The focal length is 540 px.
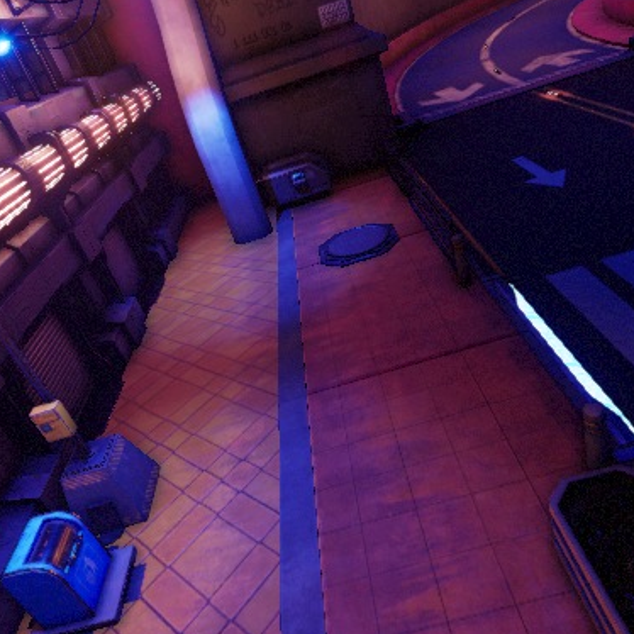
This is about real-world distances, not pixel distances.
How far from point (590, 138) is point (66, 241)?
14256 mm

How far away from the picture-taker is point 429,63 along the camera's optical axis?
33900 mm

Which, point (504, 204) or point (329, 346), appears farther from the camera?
point (504, 204)

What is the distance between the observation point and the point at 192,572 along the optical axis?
695cm

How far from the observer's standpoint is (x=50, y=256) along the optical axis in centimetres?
1024

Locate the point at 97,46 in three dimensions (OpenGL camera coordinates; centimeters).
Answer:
(-736, 909, -1803)

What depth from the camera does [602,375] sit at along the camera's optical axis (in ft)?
25.8

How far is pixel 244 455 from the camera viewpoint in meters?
8.46

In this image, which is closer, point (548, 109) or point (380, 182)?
point (380, 182)

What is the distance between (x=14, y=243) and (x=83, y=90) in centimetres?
639

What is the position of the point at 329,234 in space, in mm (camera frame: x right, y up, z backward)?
(352, 2279, -14839)

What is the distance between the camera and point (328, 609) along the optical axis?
6001 mm

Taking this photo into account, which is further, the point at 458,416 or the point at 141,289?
the point at 141,289

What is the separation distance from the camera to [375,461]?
7.55 m

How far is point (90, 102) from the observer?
47.0 feet

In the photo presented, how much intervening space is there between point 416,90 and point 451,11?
22575 mm

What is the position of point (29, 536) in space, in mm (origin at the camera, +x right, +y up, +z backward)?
(-3470, -2641, -6641)

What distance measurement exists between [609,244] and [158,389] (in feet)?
30.7

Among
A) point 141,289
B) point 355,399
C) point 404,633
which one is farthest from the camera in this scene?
point 141,289

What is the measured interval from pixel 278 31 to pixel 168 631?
16.5m

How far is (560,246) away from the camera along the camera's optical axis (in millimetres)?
11132

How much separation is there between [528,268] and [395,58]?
107 ft

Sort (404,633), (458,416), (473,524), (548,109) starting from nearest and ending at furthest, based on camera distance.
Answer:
(404,633), (473,524), (458,416), (548,109)
